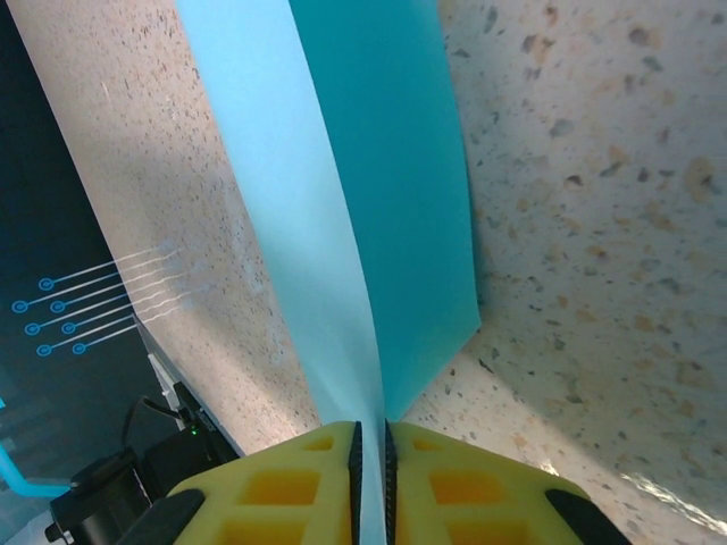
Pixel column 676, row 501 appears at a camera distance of 76 mm.
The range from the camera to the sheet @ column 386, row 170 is 76 mm.
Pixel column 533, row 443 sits 99 mm from the camera.
